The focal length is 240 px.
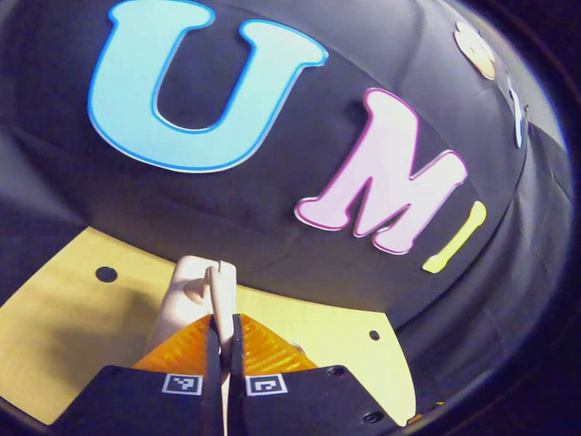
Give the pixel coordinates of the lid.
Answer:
(216, 289)

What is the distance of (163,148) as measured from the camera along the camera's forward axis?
0.958 feet

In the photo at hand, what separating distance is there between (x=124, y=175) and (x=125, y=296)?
31.8 centimetres

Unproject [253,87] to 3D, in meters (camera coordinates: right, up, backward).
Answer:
(-0.039, 0.205, -0.273)

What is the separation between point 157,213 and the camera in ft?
1.306

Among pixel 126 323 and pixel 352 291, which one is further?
pixel 352 291

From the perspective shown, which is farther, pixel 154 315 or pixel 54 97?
pixel 154 315

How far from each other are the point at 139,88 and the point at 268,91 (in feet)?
0.605

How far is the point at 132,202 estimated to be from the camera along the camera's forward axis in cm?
37.4

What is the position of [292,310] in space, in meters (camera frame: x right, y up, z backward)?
(0.021, -0.312, -0.647)

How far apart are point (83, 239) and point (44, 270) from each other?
0.169m

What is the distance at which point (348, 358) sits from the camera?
0.565 meters

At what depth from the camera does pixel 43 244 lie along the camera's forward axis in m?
0.365

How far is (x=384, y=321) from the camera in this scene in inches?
31.78

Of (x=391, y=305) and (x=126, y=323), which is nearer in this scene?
(x=126, y=323)

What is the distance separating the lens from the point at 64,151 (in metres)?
0.261

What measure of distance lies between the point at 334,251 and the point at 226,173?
30.9 cm

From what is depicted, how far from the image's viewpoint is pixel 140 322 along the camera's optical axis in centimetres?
37.1
